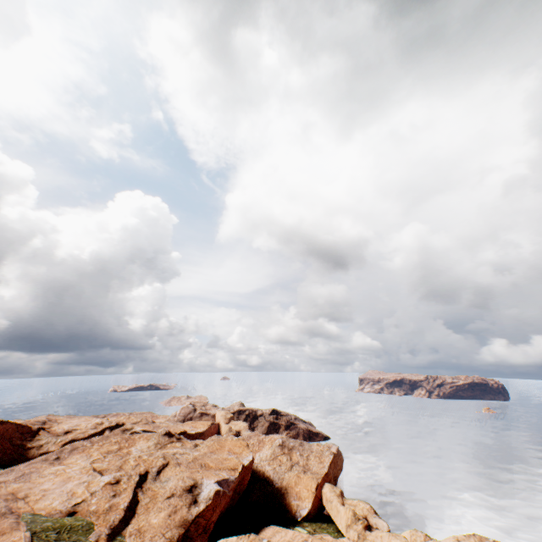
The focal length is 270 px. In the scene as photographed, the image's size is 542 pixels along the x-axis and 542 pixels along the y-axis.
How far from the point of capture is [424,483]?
62.5 meters

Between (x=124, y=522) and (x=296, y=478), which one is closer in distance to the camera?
(x=124, y=522)

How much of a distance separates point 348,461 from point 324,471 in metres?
26.8

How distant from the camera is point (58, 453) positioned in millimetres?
48094

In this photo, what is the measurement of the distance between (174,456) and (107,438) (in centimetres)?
2133

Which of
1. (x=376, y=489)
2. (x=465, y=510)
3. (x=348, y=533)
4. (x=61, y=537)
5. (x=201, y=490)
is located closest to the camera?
(x=61, y=537)

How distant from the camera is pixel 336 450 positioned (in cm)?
6259

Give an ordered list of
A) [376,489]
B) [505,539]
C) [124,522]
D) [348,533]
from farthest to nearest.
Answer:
[376,489] > [505,539] > [348,533] > [124,522]

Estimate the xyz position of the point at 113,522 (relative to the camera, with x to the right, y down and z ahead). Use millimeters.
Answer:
(-17554, 28057, 30281)

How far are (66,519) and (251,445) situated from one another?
44.9 m

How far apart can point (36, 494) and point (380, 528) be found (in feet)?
161

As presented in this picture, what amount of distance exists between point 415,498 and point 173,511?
170ft

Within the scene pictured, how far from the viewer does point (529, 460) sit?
7725cm

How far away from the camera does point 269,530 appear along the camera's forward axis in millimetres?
35438

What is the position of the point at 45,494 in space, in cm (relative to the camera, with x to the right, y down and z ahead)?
(-2845, 2813, 3416)

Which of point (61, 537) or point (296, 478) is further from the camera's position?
point (296, 478)

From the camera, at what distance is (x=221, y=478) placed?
124 feet

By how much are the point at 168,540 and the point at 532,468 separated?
93428mm

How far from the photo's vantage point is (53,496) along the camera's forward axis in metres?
33.7

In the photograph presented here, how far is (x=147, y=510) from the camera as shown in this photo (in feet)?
110

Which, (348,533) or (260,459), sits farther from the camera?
(260,459)

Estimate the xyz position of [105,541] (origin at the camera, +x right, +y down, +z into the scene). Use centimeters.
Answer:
(-1707, 2789, 2794)

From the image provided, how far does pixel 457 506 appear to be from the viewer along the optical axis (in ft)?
174
